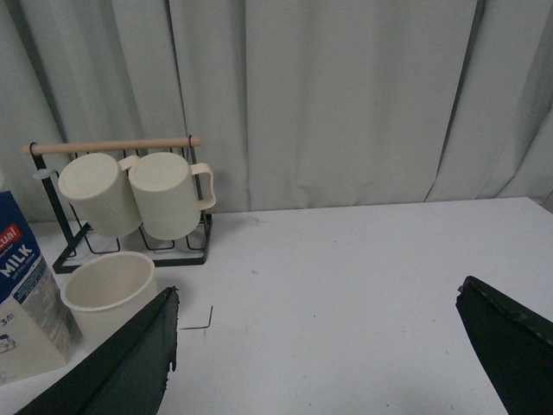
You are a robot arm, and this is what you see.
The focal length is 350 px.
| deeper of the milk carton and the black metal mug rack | the black metal mug rack |
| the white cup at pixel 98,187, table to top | 17 centimetres |
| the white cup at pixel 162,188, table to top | 17 centimetres |
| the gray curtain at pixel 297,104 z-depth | 53 centimetres |
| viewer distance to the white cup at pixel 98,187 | 42 centimetres |
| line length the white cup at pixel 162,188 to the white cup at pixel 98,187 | 8 centimetres |
